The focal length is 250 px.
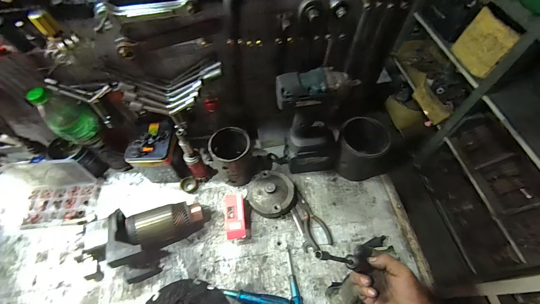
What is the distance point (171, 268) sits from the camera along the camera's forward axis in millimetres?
556

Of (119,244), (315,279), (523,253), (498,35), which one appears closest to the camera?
(119,244)

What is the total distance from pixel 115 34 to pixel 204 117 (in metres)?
0.235

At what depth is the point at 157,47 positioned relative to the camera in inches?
19.41

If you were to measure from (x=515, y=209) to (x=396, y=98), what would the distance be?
2.696 feet

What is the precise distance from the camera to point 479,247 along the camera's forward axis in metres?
1.333

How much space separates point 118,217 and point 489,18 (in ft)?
4.547

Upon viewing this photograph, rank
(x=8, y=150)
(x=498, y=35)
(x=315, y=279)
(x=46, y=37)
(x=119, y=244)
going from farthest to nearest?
(x=498, y=35), (x=8, y=150), (x=315, y=279), (x=119, y=244), (x=46, y=37)

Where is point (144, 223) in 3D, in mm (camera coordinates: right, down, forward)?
(-258, 148, 525)

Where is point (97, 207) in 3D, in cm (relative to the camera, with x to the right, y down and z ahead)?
(-43.0, 13.9, 63.2)

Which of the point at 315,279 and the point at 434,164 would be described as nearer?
the point at 315,279

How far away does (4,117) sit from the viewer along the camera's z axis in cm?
56.3

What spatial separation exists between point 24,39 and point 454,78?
157.5 cm

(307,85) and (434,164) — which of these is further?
(434,164)

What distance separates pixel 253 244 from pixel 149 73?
0.429m

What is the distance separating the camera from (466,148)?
1.242 metres

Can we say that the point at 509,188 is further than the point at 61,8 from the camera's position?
Yes

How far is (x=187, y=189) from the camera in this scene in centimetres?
65.2

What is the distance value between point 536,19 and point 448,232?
1066mm

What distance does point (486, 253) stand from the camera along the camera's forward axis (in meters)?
1.301

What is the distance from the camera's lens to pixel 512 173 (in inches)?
47.55

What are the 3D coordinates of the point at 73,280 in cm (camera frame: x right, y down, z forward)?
(-42.8, 27.9, 55.5)

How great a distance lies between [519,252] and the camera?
104.3cm
